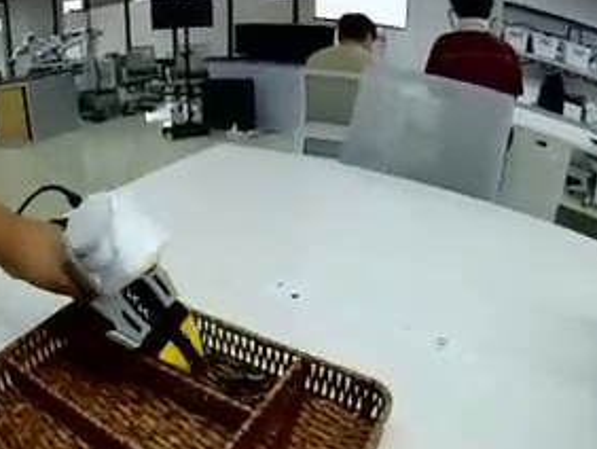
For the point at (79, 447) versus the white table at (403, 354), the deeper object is the white table at (403, 354).
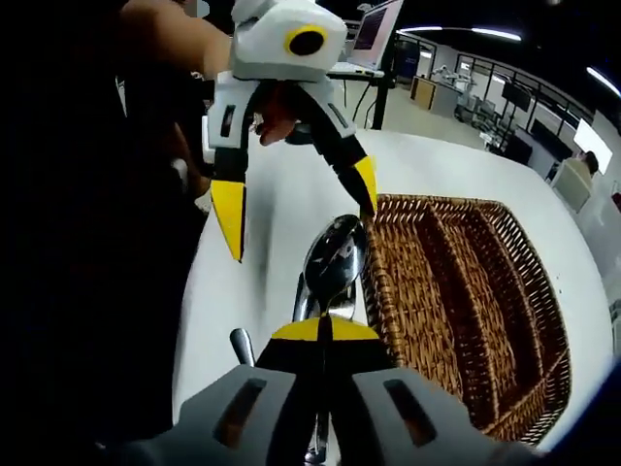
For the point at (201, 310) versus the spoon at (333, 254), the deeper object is the point at (201, 310).
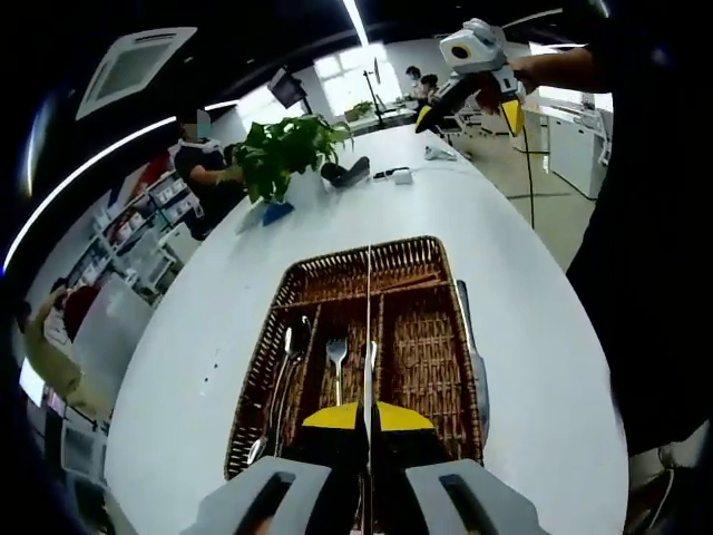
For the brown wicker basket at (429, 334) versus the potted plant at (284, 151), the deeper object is the potted plant.
